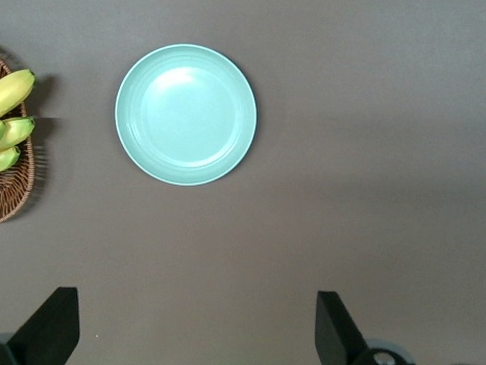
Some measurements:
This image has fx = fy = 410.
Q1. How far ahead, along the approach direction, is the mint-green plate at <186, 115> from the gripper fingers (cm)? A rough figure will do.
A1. ~43 cm.

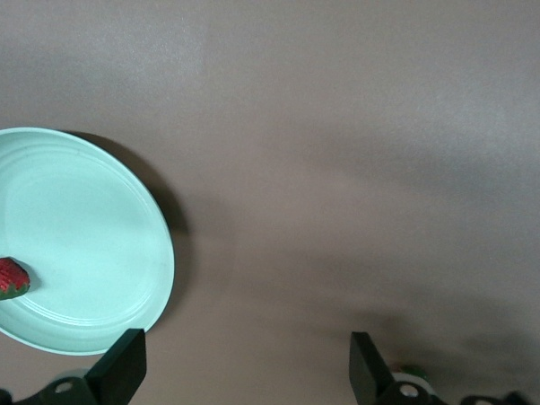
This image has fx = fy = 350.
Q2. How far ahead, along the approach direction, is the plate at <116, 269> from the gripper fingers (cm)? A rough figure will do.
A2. ~14 cm.

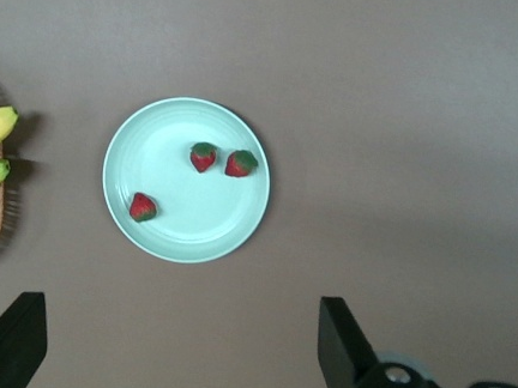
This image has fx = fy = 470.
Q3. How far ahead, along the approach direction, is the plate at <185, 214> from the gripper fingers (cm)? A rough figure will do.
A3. ~40 cm.

